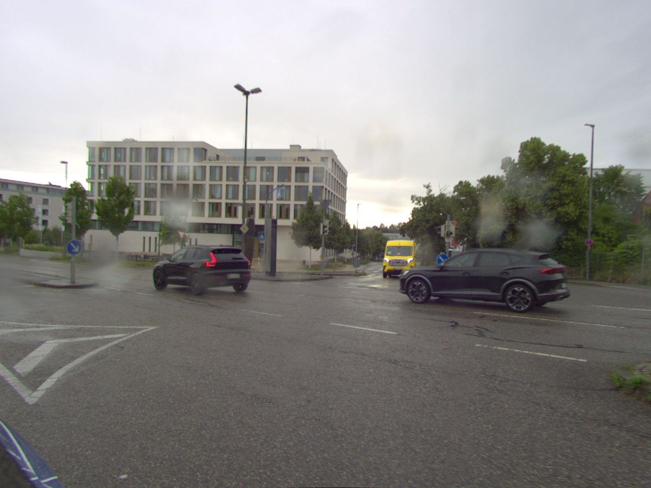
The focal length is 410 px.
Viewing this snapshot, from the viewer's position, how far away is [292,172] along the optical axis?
7273 centimetres

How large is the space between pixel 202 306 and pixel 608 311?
10.3 meters

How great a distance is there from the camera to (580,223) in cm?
3153

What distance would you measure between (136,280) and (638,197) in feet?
189

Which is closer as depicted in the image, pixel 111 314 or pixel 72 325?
pixel 72 325

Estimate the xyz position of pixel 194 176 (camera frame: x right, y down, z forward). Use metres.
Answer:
(-24.39, -12.17, 76.35)

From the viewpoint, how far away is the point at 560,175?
30.8 m

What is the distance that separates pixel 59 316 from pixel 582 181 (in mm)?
33964

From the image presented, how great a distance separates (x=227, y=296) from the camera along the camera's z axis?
13.0m

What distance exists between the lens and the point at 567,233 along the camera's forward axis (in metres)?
31.7

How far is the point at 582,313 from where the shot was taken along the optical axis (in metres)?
9.43

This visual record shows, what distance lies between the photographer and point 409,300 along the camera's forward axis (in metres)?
12.4

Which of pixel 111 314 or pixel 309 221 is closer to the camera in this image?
pixel 111 314

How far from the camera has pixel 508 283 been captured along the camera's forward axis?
9.61m

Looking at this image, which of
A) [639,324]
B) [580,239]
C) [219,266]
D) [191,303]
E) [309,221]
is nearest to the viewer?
[639,324]

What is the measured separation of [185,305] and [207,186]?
223 feet

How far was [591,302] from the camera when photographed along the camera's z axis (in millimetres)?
8558

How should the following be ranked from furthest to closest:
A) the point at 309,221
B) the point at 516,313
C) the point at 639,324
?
the point at 309,221
the point at 516,313
the point at 639,324

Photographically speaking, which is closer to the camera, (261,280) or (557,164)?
(261,280)

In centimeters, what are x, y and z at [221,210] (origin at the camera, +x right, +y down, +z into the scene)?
(-1903, -594, 7505)

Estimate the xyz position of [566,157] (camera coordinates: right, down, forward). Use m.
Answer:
(19.12, -6.61, 31.54)

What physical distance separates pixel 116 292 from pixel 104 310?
5.00 metres

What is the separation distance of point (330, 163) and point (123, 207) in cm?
4686
